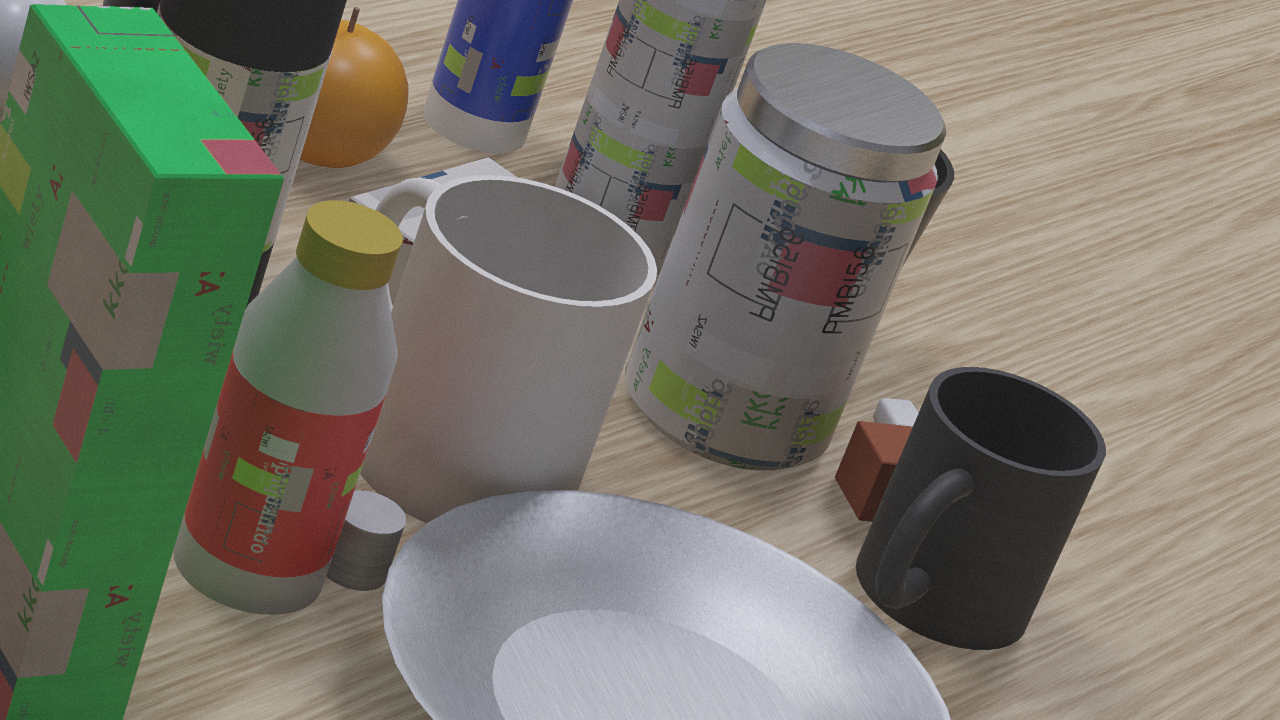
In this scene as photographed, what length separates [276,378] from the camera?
1007 millimetres

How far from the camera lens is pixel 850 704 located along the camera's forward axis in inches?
42.93

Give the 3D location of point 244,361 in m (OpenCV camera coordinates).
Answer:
(-0.121, 0.000, 1.015)

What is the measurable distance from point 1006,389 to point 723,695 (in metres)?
0.172

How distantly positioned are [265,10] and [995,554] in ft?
1.012

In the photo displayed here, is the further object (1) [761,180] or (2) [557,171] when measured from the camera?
(2) [557,171]

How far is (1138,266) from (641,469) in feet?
1.192

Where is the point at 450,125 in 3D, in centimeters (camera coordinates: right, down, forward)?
(-7.8, -9.6, 136.4)

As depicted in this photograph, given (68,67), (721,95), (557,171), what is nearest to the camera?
(68,67)

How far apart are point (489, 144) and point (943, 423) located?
1.002ft

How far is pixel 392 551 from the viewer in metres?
1.075

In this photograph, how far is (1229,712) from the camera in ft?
3.873

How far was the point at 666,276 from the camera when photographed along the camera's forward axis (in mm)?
1207

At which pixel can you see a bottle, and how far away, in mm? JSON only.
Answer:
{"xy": [295, 418], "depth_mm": 1011}

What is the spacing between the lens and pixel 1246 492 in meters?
1.325

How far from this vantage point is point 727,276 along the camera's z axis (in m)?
1.178

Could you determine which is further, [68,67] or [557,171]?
[557,171]

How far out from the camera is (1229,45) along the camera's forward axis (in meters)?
1.739
